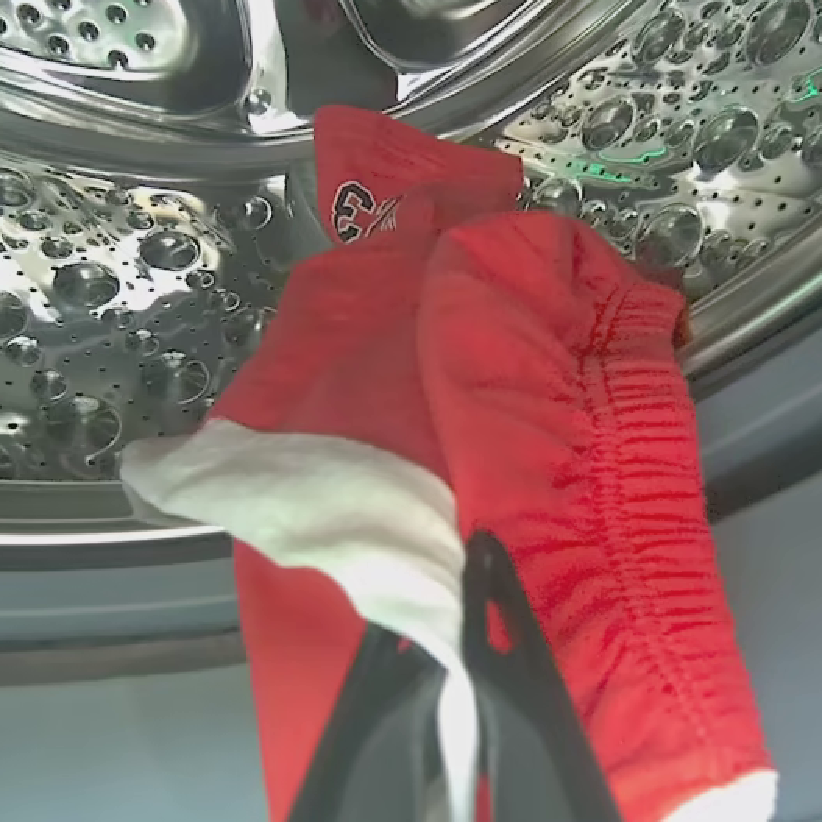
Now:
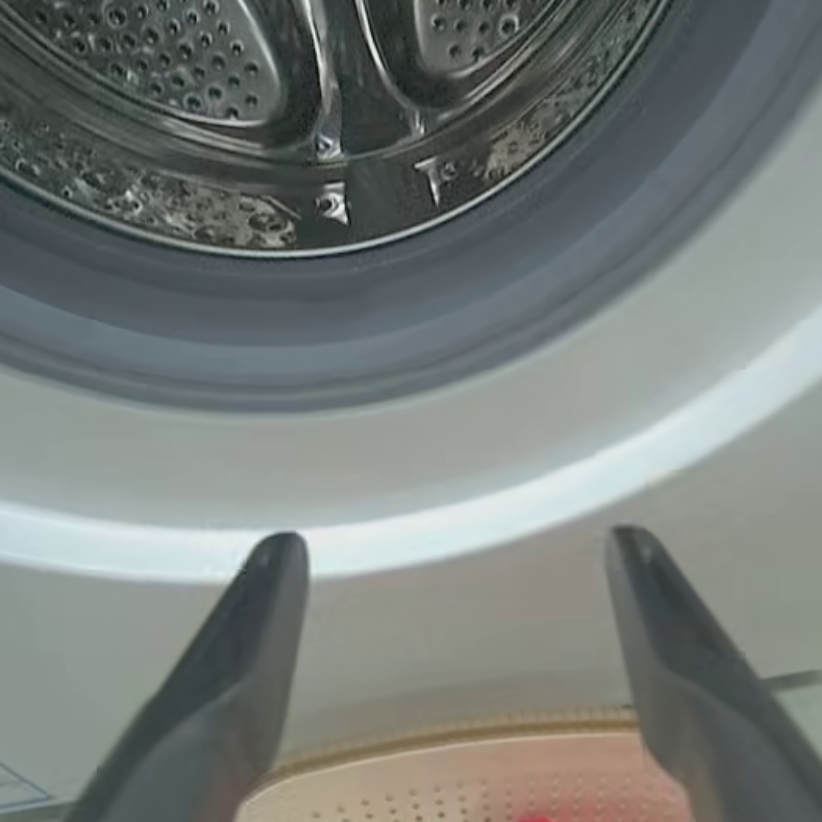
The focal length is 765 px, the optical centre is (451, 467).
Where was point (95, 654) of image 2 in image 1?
out of view
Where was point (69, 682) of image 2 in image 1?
out of view
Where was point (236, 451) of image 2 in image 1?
out of view
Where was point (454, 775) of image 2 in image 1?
out of view
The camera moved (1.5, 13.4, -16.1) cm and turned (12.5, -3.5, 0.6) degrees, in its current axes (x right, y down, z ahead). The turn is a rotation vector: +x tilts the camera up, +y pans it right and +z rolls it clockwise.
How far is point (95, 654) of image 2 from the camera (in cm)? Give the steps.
In image 1: out of view, so can't triangulate
Depth by eye: about 32.2 cm
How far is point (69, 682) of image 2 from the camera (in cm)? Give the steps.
In image 1: out of view, so can't triangulate
Depth by eye: about 33.6 cm
